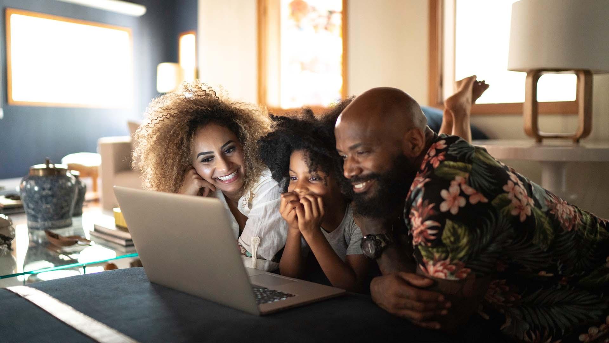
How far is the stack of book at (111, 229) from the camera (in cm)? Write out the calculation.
Endpoints: (93, 227), (133, 242)
Actual span ≈ 17.6 cm
Span in the image = √((133 - 93)² + (242 - 227)²) = 43 px
Focal length ≈ 520 px
Depth = focal length · actual span / span in the image = 520 · 17.6 / 43 = 212.8 cm
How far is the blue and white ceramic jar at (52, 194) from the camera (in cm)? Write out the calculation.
Endpoints: (47, 159), (47, 229)
Actual span ≈ 30.5 cm
Span in the image = 229 - 159 = 70 px
Depth = focal length · actual span / span in the image = 520 · 30.5 / 70 = 226.6 cm
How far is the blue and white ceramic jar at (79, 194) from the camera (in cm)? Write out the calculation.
Endpoints: (77, 171), (80, 216)
Actual span ≈ 22.1 cm
Span in the image = √((80 - 77)² + (216 - 171)²) = 45 px
Depth = focal length · actual span / span in the image = 520 · 22.1 / 45 = 255.4 cm
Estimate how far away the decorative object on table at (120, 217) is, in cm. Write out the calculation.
Endpoints: (115, 207), (122, 227)
Actual span ≈ 9.3 cm
Span in the image = √((122 - 115)² + (227 - 207)²) = 21 px
Depth = focal length · actual span / span in the image = 520 · 9.3 / 21 = 230.3 cm
